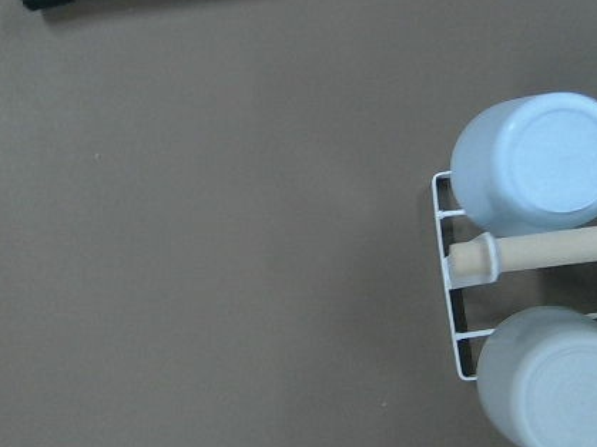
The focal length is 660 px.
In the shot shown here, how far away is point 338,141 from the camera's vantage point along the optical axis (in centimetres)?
44.7

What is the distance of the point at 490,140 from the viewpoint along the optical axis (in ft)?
0.93

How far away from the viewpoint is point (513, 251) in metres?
0.25

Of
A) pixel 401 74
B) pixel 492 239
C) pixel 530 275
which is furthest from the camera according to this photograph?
pixel 401 74

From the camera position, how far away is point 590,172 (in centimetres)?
26.9

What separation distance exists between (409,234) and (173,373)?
0.591ft

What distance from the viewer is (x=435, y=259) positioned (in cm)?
42.9

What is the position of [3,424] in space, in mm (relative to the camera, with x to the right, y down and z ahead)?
(-195, 133, 450)

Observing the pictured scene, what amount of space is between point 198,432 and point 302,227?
5.85 inches

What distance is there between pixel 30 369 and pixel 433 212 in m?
0.29

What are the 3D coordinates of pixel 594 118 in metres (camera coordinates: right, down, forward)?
(0.123, -0.043, 0.268)

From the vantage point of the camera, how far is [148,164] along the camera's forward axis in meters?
0.46

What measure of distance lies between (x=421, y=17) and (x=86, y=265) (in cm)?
28.5

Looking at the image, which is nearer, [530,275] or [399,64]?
[530,275]

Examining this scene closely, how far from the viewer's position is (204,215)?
45.2 centimetres

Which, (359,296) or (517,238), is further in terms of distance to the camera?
(359,296)

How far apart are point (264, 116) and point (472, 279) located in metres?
0.24

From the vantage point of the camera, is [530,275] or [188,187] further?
[188,187]

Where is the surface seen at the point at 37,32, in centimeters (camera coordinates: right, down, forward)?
(-18.7, -13.8, 48.4)

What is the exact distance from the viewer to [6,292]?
46.1 cm

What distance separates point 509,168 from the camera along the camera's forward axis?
27.4cm

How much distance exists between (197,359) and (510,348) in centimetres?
22.0

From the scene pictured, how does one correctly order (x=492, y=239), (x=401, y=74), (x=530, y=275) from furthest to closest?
(x=401, y=74), (x=530, y=275), (x=492, y=239)
